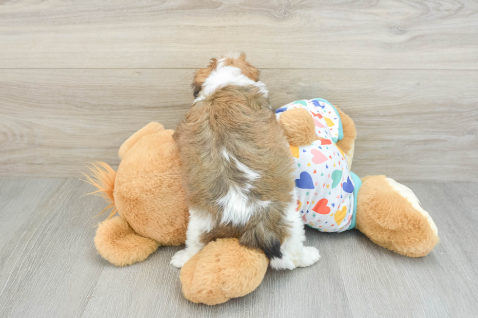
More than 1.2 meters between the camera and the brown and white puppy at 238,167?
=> Nope.
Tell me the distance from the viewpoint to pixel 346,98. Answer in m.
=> Approx. 0.628 meters.
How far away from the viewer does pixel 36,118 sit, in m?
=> Approx. 0.676 meters.
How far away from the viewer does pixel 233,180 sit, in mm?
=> Approx. 465 millimeters.
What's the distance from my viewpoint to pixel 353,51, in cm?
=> Approx. 59.6 centimeters.
